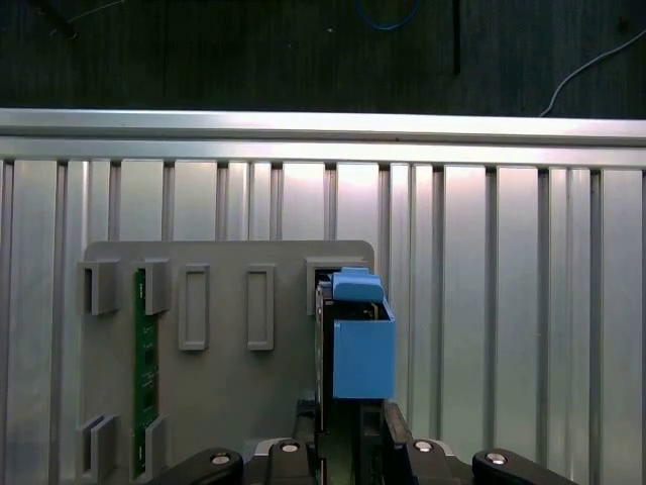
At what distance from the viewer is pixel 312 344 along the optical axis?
28.1 cm

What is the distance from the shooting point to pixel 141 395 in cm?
26.1

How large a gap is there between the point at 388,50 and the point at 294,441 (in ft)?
3.906

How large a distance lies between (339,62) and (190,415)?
1.058 meters

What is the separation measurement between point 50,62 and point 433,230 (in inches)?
50.24

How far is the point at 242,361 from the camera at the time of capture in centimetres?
28.0

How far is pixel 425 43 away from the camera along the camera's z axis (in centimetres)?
112.0

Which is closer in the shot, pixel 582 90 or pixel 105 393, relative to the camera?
pixel 105 393

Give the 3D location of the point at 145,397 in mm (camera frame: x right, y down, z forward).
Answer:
(-119, 100, 265)

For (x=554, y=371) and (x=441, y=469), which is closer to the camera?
(x=441, y=469)

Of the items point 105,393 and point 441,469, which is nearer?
point 441,469

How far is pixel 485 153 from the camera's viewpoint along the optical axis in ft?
0.965

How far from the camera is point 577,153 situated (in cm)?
29.4

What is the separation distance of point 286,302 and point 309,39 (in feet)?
3.407

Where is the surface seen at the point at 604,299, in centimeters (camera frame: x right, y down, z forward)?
(21.0, 3.9, 29.5)

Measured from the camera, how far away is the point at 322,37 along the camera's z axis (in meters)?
1.114

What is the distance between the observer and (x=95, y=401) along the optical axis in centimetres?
28.1

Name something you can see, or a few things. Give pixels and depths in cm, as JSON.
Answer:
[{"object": "green memory stick", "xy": [146, 364], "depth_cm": 26.6}]
